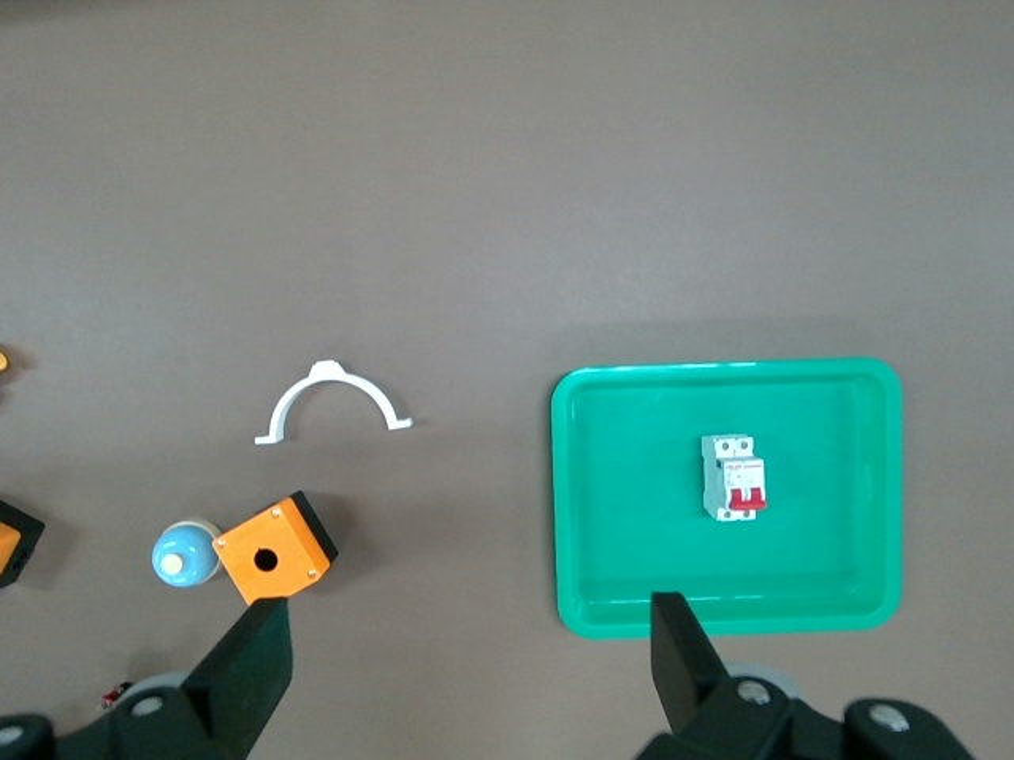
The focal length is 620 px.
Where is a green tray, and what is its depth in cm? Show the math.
Pixel: (815, 566)
Endpoints: (555, 504), (900, 492)
Size in pixels = √((900 − 555)² + (504 − 492)²) = 345 px
Actual size ≈ 33.0 cm
Distance from the camera = focal length × actual size ÷ size in pixels = 620 × 33.0 ÷ 345 = 59.3 cm
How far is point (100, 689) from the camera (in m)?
0.622
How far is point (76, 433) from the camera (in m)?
0.607
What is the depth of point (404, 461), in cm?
60.9
